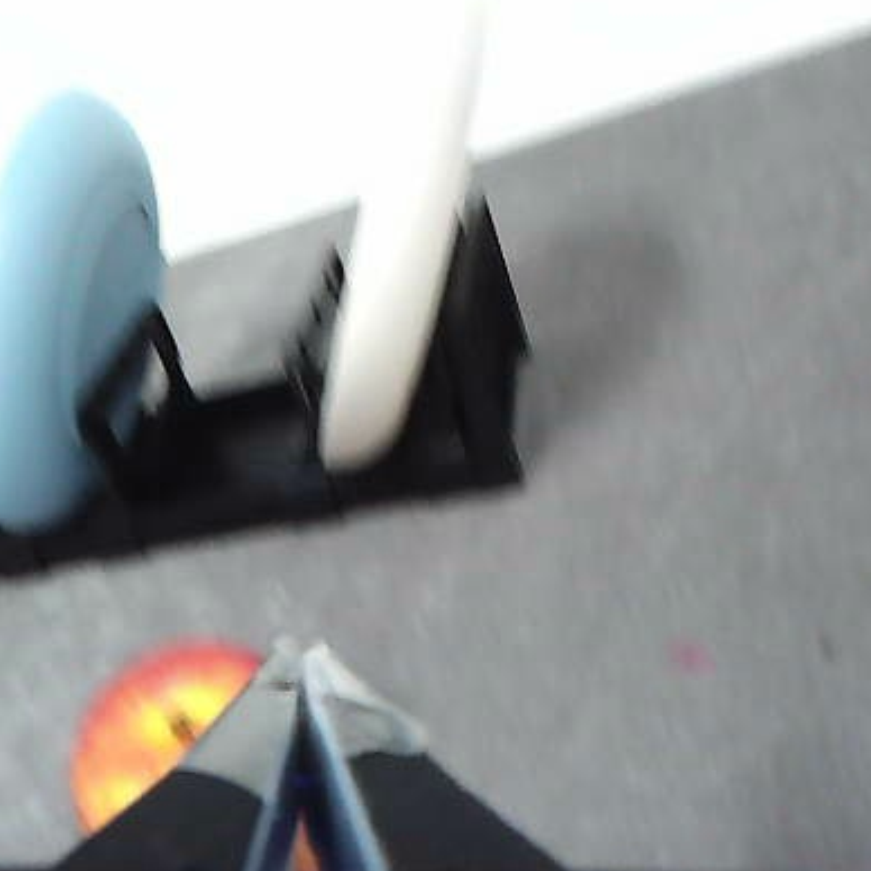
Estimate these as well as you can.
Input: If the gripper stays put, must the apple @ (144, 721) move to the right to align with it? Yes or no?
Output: yes
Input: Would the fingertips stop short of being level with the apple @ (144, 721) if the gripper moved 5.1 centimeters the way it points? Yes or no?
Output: yes
